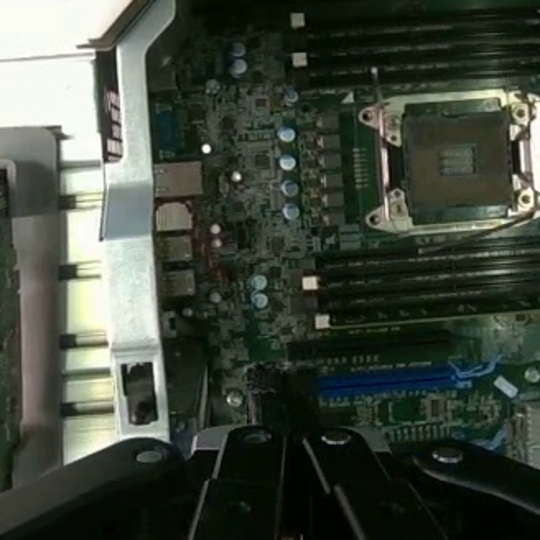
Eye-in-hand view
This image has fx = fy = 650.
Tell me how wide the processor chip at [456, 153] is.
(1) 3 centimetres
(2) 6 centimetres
2
